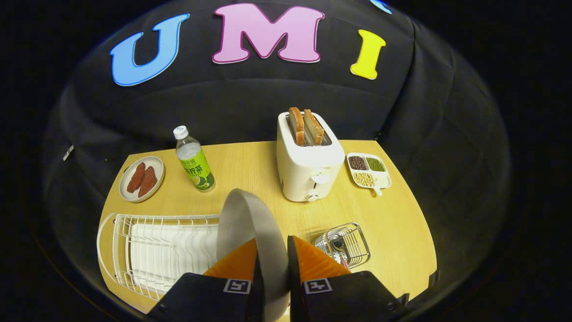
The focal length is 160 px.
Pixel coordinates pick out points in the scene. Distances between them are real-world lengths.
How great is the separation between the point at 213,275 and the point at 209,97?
54.2 centimetres

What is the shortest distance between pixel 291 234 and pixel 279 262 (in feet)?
0.874

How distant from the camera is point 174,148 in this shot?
545 mm

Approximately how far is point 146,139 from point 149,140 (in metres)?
0.018

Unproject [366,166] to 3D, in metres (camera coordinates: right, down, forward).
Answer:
(0.270, 0.017, 0.497)

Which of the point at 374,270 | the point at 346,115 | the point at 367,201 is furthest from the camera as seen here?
the point at 346,115

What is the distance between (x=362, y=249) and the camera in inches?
11.81

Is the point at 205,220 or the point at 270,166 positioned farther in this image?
the point at 270,166

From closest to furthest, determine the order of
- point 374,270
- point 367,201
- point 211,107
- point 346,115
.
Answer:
point 374,270 → point 367,201 → point 211,107 → point 346,115

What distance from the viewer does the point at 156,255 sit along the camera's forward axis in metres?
0.217

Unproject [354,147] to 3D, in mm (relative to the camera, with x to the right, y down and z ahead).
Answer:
(274, -66, 603)

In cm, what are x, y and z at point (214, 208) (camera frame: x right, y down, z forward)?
(-17.8, 13.3, 35.6)

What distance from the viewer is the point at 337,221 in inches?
14.13

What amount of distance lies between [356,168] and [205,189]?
454 mm

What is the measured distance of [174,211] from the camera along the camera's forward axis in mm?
328

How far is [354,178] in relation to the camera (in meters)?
0.455

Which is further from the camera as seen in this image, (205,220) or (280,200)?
(280,200)

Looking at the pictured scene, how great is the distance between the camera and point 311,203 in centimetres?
39.6

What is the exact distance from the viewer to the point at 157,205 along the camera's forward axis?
1.075 ft

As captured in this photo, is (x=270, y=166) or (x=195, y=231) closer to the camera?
(x=195, y=231)

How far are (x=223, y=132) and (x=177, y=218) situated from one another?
0.404 m

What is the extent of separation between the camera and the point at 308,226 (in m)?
0.345

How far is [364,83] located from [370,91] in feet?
0.196
